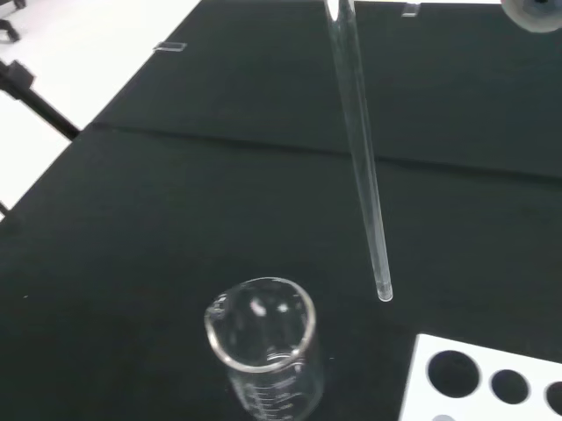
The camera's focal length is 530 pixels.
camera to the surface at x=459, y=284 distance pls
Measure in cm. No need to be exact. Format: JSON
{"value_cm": 46}
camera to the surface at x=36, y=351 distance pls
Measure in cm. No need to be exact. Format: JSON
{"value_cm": 47}
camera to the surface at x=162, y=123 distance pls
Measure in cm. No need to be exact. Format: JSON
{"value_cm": 68}
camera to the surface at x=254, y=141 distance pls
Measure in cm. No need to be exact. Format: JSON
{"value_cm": 63}
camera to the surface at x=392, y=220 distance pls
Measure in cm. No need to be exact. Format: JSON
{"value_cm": 52}
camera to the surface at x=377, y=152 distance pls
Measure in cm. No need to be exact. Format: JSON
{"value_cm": 59}
